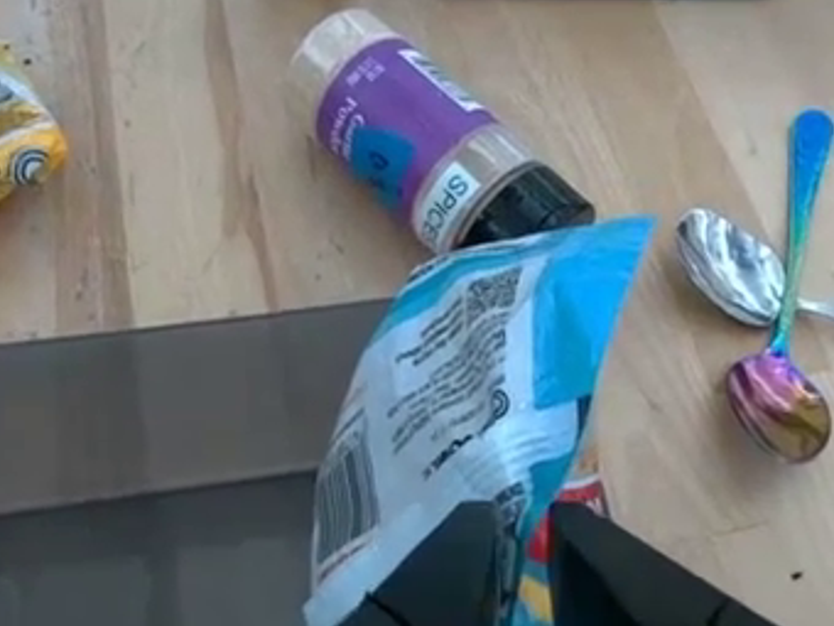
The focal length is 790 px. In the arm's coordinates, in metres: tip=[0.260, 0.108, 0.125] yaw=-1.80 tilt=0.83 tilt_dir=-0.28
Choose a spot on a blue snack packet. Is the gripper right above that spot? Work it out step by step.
Blue snack packet: at (474, 416)
Going straight down, the gripper lands at: (516, 530)
Error right in the picture ≈ -0.004 m
Error up in the picture ≈ 0.019 m
Picture right, in the arm's axes = (cos(yaw), sin(yaw)) = (cos(-1.80), sin(-1.80)) = (-0.227, -0.974)
Picture up, in the arm's axes = (-sin(yaw), cos(yaw)) = (0.974, -0.227)
Move = error right × picture right + error up × picture up = -0.004 × (-0.227, -0.974) + 0.019 × (0.974, -0.227) = (0.019, 0.000) m
Goal = tip + move = (0.260, 0.108) + (0.019, 0.000) = (0.279, 0.108) m
Length of the move = √(0.019² + 0.000²) = 0.019 m
Lined up (within 0.02 m)? 0.019 < 0.02, so yes
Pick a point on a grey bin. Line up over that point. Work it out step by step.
Grey bin: at (23, 514)
Going straight down, the gripper lands at: (516, 530)
Error right in the picture ≈ -0.125 m
Error up in the picture ≈ 0.040 m
Picture right, in the arm's axes = (cos(yaw), sin(yaw)) = (cos(-1.80), sin(-1.80)) = (-0.227, -0.974)
Picture up, in the arm's axes = (-sin(yaw), cos(yaw)) = (0.974, -0.227)
Move = error right × picture right + error up × picture up = -0.125 × (-0.227, -0.974) + 0.040 × (0.974, -0.227) = (0.067, 0.113) m
Goal = tip + move = (0.260, 0.108) + (0.067, 0.113) = (0.327, 0.221) m
Length of the move = √(0.067² + 0.113²) = 0.131 m
Already lined up (within 0.02 m)? 0.131 ≥ 0.02, so no
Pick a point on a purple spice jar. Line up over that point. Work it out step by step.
Purple spice jar: at (425, 146)
Going straight down, the gripper lands at: (516, 530)
Error right in the picture ≈ -0.010 m
Error up in the picture ≈ 0.151 m
Picture right, in the arm's axes = (cos(yaw), sin(yaw)) = (cos(-1.80), sin(-1.80)) = (-0.227, -0.974)
Picture up, in the arm's axes = (-sin(yaw), cos(yaw)) = (0.974, -0.227)
Move = error right × picture right + error up × picture up = -0.010 × (-0.227, -0.974) + 0.151 × (0.974, -0.227) = (0.149, -0.025) m
Goal = tip + move = (0.260, 0.108) + (0.149, -0.025) = (0.409, 0.083) m
Length of the move = √(0.149² + (-0.025)²) = 0.151 m
Already lined up (within 0.02 m)? 0.151 ≥ 0.02, so no
